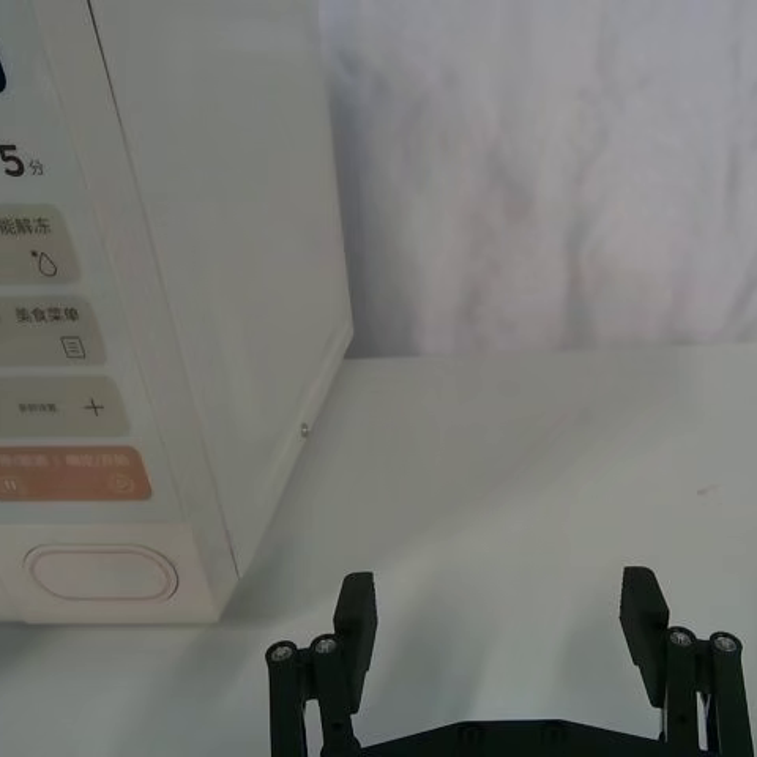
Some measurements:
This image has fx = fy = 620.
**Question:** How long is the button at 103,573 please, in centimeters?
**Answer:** 5.5 centimeters, roughly.

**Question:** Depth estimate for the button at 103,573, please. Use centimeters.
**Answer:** It's roughly 23.9 centimeters from the lens.

